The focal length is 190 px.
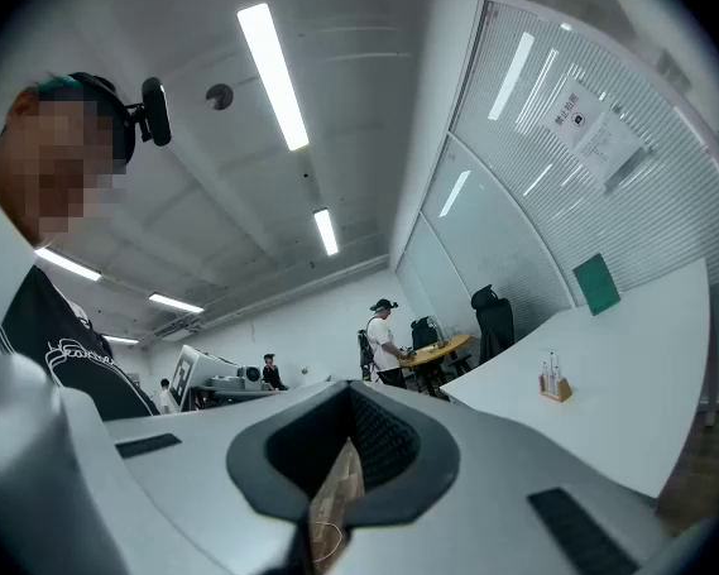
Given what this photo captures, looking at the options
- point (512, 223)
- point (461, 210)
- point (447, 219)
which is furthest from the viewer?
point (447, 219)

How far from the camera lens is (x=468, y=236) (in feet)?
5.825

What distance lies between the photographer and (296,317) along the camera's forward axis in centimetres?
455.1

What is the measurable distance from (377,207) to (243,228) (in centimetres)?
276.6

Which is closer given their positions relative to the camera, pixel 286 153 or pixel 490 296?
pixel 490 296

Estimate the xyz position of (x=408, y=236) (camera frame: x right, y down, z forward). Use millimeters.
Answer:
(820, -843, 3078)

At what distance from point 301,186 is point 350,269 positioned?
2030 millimetres

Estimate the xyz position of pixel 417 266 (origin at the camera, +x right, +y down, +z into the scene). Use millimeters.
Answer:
(1022, -380, 3276)

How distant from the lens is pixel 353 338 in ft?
14.248

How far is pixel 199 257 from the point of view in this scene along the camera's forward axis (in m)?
3.271

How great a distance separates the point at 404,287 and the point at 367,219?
5.921 ft

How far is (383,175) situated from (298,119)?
204.4 cm

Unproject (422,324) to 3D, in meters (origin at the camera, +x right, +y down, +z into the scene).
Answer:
(1.337, 0.772, 3.891)

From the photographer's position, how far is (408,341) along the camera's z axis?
4242 millimetres

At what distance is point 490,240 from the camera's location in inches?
58.52

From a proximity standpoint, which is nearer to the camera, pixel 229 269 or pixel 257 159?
pixel 257 159

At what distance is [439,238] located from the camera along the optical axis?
231.6cm

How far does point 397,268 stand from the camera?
14.474 ft

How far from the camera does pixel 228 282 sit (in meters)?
4.484

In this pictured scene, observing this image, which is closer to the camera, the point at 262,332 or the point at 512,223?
the point at 512,223

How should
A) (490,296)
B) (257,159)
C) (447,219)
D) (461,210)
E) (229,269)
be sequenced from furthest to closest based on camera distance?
(229,269), (257,159), (447,219), (461,210), (490,296)

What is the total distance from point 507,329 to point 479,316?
16.07 inches

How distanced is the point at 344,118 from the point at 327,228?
1.598 m
